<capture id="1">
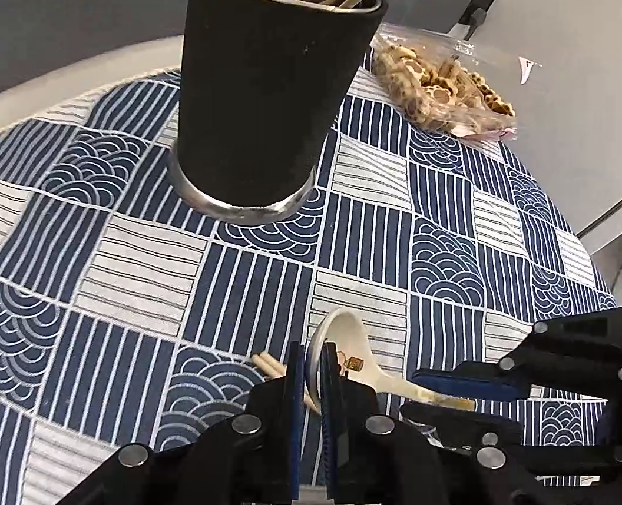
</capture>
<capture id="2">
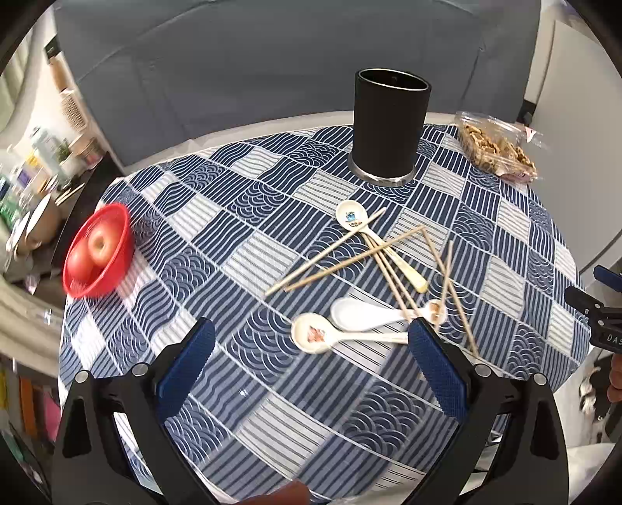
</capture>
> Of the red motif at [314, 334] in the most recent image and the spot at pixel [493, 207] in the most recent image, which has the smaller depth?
The nearer one is the red motif at [314, 334] in the most recent image.
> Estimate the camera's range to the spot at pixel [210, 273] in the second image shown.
Roughly 292 mm.
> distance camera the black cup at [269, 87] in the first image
Its depth is about 167 mm.
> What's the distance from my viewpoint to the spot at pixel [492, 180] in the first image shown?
That's 382 mm.
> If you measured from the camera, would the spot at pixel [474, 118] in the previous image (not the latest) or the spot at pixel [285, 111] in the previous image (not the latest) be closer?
The closer one is the spot at pixel [285, 111] in the previous image (not the latest).
